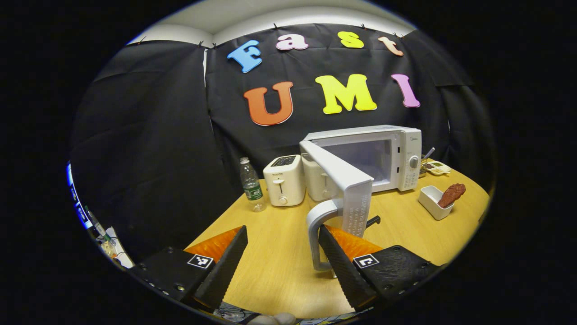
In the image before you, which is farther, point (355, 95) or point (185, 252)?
point (355, 95)

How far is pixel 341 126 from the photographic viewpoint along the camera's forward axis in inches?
29.67

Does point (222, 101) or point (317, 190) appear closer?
point (317, 190)

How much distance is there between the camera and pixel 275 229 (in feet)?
1.205

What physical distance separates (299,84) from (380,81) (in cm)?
54.3

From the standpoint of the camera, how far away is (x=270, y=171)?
0.458m

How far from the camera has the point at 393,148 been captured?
14.37 inches

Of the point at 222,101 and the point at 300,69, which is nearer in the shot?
the point at 300,69

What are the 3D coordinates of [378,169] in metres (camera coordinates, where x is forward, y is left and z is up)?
(0.499, -0.370, -0.018)

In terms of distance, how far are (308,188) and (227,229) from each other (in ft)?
0.986

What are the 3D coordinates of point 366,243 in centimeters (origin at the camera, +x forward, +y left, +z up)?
(8.9, -6.6, -7.4)

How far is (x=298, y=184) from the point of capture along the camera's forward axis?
0.467 meters

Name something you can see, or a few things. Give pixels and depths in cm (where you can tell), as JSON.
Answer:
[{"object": "water bottle", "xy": [252, 185]}, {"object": "table", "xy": [279, 271], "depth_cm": 22.1}]

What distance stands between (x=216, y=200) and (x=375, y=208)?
844 millimetres

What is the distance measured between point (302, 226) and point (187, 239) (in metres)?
0.779

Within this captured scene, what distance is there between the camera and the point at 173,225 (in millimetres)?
572

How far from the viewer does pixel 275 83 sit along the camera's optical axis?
0.741m

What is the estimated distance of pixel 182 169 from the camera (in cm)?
65.3
